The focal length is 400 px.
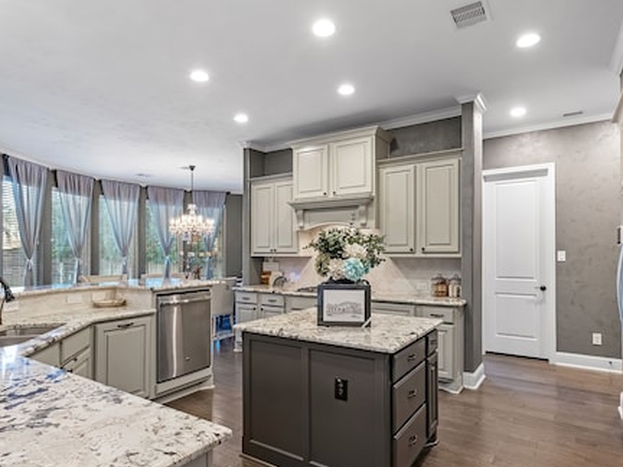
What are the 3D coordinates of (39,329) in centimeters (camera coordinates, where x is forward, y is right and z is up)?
(262, -181, -64)

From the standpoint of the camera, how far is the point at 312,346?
2.28 m

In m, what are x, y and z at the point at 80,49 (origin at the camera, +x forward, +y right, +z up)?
(3.07, -1.74, 1.38)

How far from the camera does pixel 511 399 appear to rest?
11.9ft

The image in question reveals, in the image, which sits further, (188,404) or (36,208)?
(36,208)

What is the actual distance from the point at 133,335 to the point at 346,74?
2882 mm

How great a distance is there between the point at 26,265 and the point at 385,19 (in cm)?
659

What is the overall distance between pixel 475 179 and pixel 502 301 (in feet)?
6.30

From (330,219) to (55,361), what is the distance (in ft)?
10.9

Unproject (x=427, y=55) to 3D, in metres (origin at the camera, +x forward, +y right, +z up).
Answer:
(3.20, 0.91, 1.39)

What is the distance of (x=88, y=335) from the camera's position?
2.90 metres

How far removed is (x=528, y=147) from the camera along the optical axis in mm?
4926

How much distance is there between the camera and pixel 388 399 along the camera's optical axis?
2044mm

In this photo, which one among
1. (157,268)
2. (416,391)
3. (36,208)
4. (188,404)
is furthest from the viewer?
(157,268)

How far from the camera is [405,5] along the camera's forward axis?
256 centimetres

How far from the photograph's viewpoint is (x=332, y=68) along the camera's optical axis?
343 centimetres

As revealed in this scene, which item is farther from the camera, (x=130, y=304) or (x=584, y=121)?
(x=584, y=121)

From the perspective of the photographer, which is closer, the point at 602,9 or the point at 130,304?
the point at 602,9

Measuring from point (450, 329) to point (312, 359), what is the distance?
2105 mm

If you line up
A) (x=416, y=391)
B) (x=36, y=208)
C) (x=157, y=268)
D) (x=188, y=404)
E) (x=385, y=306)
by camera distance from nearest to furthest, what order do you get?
(x=416, y=391)
(x=188, y=404)
(x=385, y=306)
(x=36, y=208)
(x=157, y=268)

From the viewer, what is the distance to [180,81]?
3.69 meters

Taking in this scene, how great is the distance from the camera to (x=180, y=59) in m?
3.27

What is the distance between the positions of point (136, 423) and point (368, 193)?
375 centimetres
